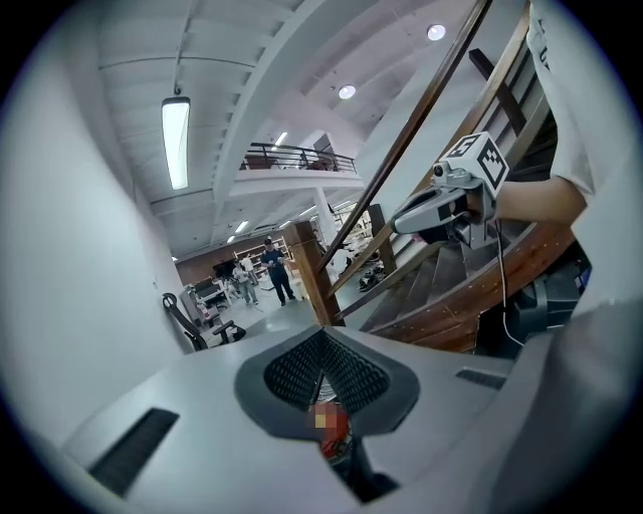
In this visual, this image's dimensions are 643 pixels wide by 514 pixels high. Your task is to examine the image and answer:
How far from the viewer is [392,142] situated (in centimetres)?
149.5

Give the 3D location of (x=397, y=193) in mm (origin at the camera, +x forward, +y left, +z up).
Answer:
(1755, -984, 789)

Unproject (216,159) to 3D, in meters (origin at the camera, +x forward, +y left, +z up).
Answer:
(1.623, 1.413, 1.299)

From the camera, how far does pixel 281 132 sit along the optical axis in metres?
4.115

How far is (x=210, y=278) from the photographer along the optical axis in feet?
14.391

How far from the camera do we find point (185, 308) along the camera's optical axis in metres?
1.907

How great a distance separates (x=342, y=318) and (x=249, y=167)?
11.865ft

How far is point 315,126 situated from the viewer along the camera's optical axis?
14.739ft

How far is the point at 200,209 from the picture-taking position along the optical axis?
9.348 ft

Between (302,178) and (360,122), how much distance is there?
171.97 inches

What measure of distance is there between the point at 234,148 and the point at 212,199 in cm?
143.8

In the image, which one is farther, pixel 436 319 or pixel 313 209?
pixel 313 209

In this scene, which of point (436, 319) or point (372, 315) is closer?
point (436, 319)

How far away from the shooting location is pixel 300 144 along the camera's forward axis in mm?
5028

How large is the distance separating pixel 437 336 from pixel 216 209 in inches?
154.54

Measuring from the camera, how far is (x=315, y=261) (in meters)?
1.136

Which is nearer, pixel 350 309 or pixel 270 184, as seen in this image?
pixel 350 309
